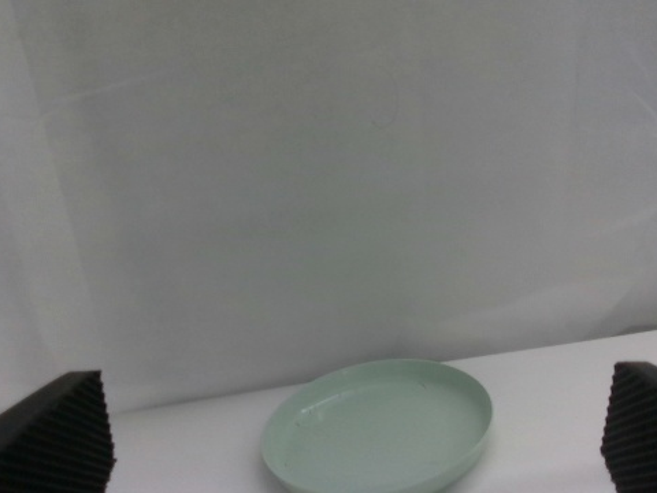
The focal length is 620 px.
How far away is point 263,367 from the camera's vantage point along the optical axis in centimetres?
63.0

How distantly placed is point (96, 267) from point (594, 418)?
0.46 metres

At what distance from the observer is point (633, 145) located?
0.59m

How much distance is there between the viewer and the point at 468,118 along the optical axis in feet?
1.87

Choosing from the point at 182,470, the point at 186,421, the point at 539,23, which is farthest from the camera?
the point at 186,421

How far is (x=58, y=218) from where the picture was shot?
580 mm

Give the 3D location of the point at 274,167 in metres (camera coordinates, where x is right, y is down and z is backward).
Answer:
(-0.050, -0.073, -0.573)

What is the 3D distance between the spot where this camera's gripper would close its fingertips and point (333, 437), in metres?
0.41

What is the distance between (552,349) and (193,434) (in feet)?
1.14

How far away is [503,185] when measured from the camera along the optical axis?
59.0cm

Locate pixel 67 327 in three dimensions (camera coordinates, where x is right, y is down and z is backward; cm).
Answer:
(-25.7, 8.0, -61.0)

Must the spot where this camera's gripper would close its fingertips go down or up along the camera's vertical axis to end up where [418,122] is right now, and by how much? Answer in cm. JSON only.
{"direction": "up", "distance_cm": 14.6}

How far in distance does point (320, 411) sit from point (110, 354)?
0.738ft

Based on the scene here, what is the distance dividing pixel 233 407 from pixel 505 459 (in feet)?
0.89

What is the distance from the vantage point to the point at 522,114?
572 millimetres

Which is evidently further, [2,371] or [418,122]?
[2,371]

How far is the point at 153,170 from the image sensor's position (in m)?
0.57

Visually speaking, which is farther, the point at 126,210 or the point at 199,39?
the point at 126,210

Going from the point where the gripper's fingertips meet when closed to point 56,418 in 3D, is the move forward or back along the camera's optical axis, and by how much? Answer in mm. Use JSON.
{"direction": "back", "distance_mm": 19}

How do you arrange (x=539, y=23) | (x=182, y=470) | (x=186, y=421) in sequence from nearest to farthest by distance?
(x=182, y=470) < (x=539, y=23) < (x=186, y=421)

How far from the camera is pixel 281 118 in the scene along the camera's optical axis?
56.1 cm

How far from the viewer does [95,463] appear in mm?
114

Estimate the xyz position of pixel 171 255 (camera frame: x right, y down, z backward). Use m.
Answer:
(-0.150, 0.009, -0.593)

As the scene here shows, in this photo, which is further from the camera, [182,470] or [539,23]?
[539,23]

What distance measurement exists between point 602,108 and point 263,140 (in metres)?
0.32

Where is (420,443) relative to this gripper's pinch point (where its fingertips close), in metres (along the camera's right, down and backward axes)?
(0.064, 0.120, -0.361)

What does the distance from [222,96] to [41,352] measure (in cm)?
31.3
